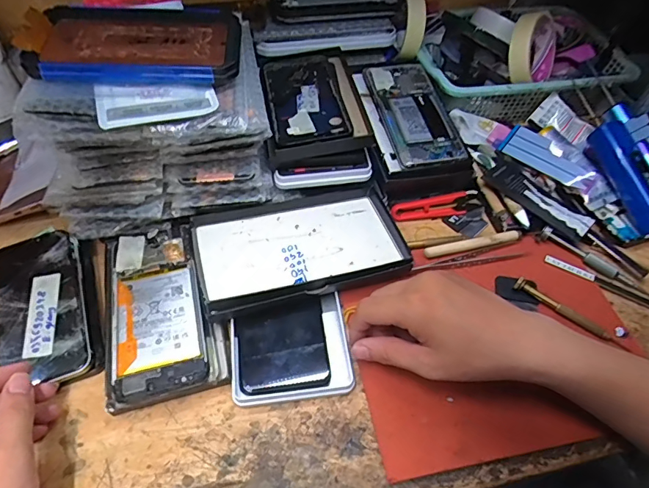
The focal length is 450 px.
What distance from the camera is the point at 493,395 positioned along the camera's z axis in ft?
1.22

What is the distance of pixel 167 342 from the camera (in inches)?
14.54

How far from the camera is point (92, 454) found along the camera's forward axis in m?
0.34

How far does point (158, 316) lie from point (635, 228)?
486mm

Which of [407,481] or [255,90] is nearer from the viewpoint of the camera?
[407,481]

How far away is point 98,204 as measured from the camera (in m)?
0.41

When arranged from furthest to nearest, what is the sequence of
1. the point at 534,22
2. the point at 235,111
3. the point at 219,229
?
1. the point at 534,22
2. the point at 219,229
3. the point at 235,111

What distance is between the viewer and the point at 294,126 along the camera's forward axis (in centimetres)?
45.4

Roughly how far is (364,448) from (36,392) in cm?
25.5

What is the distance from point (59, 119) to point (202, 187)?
0.12m

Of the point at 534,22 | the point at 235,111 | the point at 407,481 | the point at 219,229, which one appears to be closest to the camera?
the point at 407,481

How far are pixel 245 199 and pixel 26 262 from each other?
20.4cm

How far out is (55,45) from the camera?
0.38 meters

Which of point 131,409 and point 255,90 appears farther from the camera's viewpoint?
point 255,90

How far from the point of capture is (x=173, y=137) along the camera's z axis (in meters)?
0.37

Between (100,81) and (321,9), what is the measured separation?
261 mm

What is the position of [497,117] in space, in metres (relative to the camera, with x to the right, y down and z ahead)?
(0.219, -0.159, 0.566)

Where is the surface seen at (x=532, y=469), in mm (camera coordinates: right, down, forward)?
(159, 173, 342)

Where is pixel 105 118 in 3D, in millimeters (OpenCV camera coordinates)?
(-171, -98, 349)

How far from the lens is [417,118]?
49.2 cm

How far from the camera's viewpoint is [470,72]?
0.55m

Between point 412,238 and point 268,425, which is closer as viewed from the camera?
point 268,425

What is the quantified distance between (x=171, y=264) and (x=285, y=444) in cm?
19.1
